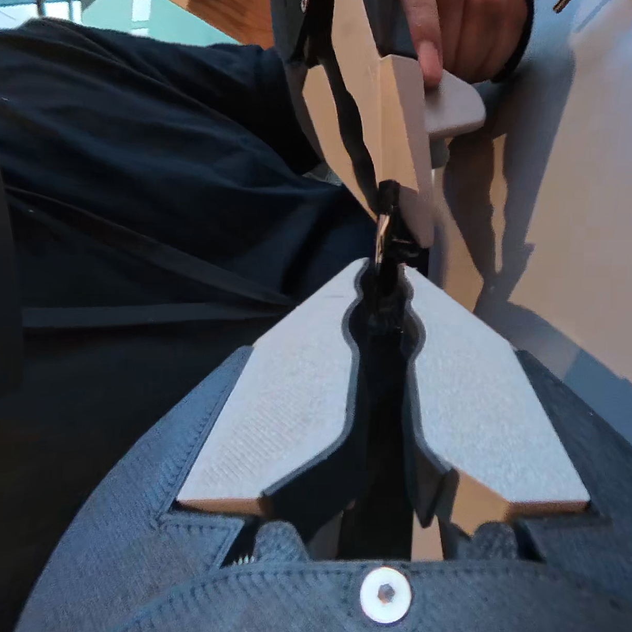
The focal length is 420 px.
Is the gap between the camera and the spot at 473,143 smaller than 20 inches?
yes
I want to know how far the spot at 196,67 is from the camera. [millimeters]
I'd estimate 380 millimeters.
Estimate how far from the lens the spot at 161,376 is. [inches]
About 10.8 inches from the camera.
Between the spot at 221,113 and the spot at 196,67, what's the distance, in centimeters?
Looks like 4.4 centimeters.
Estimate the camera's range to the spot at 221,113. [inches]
Somewhere near 15.0 inches.
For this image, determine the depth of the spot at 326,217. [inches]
About 13.6 inches.
